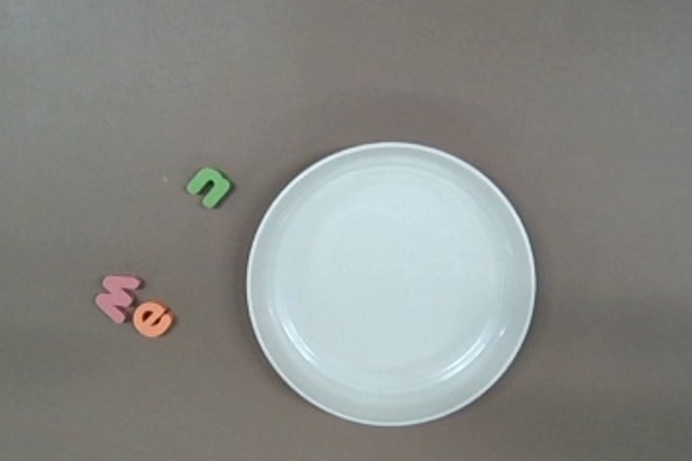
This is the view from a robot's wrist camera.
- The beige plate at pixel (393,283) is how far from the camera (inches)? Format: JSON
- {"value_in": 21.1}
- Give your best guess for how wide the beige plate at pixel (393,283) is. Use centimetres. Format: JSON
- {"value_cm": 19.9}
